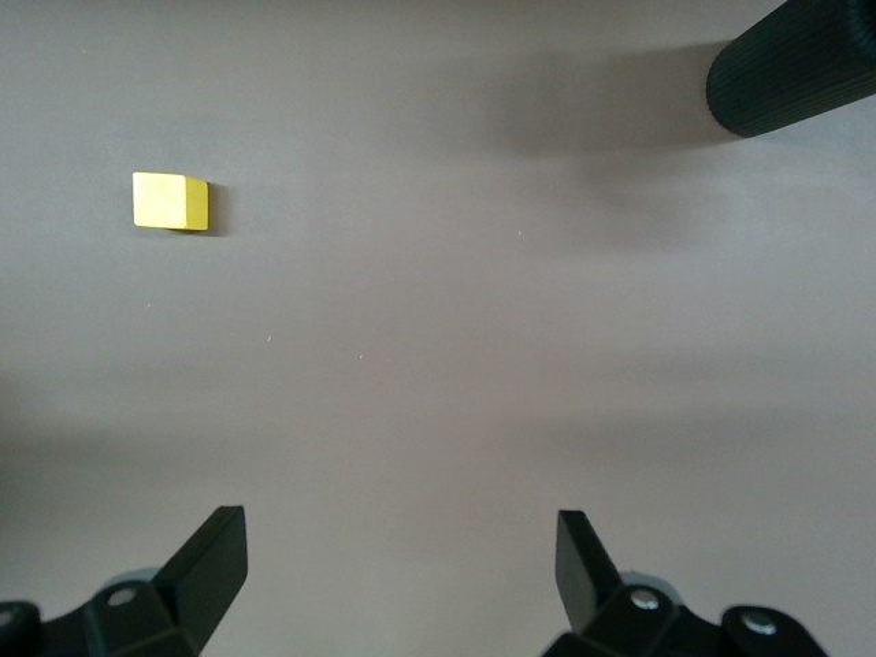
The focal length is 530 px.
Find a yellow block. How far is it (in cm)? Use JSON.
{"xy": [169, 199], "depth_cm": 48.4}
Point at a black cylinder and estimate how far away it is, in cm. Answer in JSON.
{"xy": [804, 62], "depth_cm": 36.5}
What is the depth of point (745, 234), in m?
0.530
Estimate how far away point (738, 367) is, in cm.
55.0
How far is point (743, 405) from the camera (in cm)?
55.6
